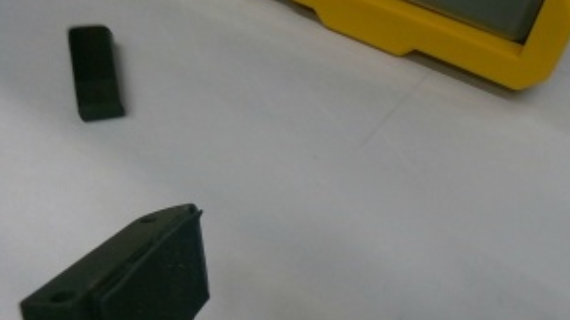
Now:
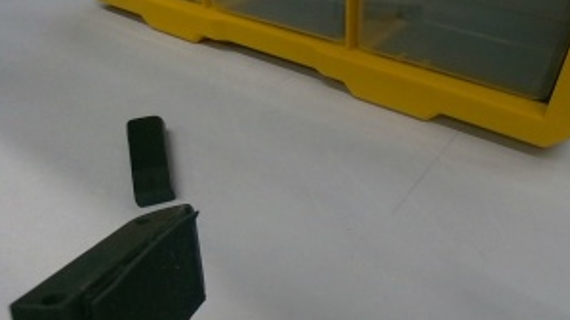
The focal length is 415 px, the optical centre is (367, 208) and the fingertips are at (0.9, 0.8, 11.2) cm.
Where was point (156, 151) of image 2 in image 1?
[104, 62]
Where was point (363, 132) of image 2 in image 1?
[333, 63]
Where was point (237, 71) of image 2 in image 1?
out of view
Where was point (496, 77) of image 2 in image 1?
[474, 13]
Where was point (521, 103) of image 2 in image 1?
[497, 42]
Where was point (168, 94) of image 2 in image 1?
[118, 6]
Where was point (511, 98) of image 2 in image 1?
[488, 36]
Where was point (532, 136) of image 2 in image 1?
[506, 77]
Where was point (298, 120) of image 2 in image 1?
[264, 46]
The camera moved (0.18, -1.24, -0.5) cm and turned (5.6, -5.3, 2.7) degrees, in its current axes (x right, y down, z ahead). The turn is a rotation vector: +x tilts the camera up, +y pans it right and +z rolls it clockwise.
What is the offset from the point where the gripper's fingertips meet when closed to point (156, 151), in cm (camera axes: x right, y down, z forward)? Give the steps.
Same point in image 1: (104, 62)
Lens distortion: small
Without the rotation = (104, 62) rotated by (-5.6, 5.3, -2.7) degrees = (156, 123)
Parallax in y = 123 - 151 = -28 px
Pixels from centre = 123 - 208 = -85 px
Depth = (focal length * move down - pixels from centre * move ahead) / parallax = (415 * (-1.24) - (-85) * (-0.5)) / (-28) = (-514.6 - 42.5) / (-28) = -557.1 / (-28) = 19.9 cm
Right of the camera = (x - centre x) * depth / focal length = (156 - 367) * 19.9 / 415 = -10.1 cm
Down from the camera = (y - centre y) * depth / focal length = (151 - 208) * 19.9 / 415 = -2.7 cm
Offset = (right, down, depth) - fingertips = (-10.1, -2.7, 19.9) - (0.9, 0.8, 11.2) = (-11.0, -3.5, 8.7) cm
Between the fingers? no
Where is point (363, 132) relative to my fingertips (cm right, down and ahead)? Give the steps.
Same point in image 1: (333, 63)
Lens distortion: small
Without the rotation = (333, 63) rotated by (-5.6, 5.3, -2.7) degrees = (366, 108)
Parallax in y = 108 - 132 = -24 px
Pixels from centre = 108 - 208 = -100 px
Depth = (focal length * move down - pixels from centre * move ahead) / parallax = (415 * (-1.24) - (-100) * (-0.5)) / (-24) = (-514.6 - 50) / (-24) = -564.6 / (-24) = 23.5 cm
Right of the camera = (x - centre x) * depth / focal length = (363 - 367) * 23.5 / 415 = -0.2 cm
Down from the camera = (y - centre y) * depth / focal length = (132 - 208) * 23.5 / 415 = -4.3 cm
Offset = (right, down, depth) - fingertips = (-0.2, -4.3, 23.5) - (0.9, 0.8, 11.2) = (-1.1, -5.1, 12.3) cm
Between the fingers? no
